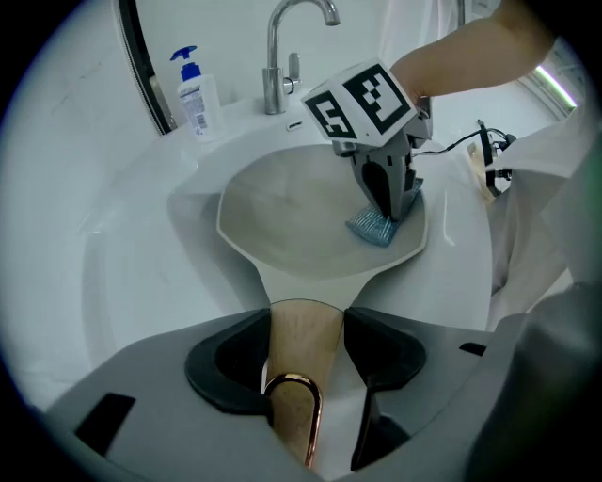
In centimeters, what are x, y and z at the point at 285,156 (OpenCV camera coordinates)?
(-3.7, -17.6, 27.0)

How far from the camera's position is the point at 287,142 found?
0.275 meters

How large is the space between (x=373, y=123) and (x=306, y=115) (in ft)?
0.963

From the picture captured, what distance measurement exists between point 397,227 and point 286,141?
27.8 cm

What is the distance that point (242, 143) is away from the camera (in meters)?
0.218

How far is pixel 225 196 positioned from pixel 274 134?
176mm

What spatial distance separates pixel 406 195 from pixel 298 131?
0.272m

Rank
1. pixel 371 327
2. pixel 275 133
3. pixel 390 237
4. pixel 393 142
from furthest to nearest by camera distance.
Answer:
1. pixel 275 133
2. pixel 390 237
3. pixel 393 142
4. pixel 371 327

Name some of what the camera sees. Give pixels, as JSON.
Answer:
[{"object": "handle", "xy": [299, 325]}]

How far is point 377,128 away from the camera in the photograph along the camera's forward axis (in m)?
0.086

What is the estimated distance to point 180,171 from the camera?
17.9 cm

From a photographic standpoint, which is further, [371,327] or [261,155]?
[261,155]

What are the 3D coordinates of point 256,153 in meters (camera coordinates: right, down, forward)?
(-0.092, -0.170, 0.244)

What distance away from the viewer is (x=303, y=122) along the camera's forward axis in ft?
0.918

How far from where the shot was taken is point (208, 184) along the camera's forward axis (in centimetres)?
20.8

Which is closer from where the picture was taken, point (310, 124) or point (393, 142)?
point (393, 142)

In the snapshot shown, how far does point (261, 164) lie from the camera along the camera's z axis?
0.251m

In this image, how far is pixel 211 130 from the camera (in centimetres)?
18.2
